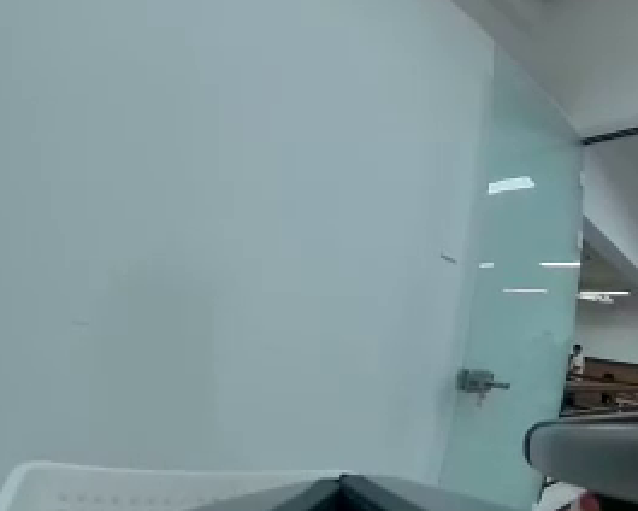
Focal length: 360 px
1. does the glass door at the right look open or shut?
it looks open, swung back next to the white wall.
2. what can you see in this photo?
there's a pale wall, a glass door with a metal lock, a white plastic rim with small holes, dark gripper tips, a grey rounded object and part of a room with ceiling lights.
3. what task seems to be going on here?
hard to tell, nothing is being gripped
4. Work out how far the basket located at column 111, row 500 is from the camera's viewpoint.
Maybe 25.3 centimeters.
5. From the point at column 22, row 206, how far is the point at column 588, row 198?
Somewhere around 292.4 centimeters.
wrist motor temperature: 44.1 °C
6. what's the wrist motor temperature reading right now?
44.1 °c
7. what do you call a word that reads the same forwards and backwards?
it's called a palindrome, like "level".
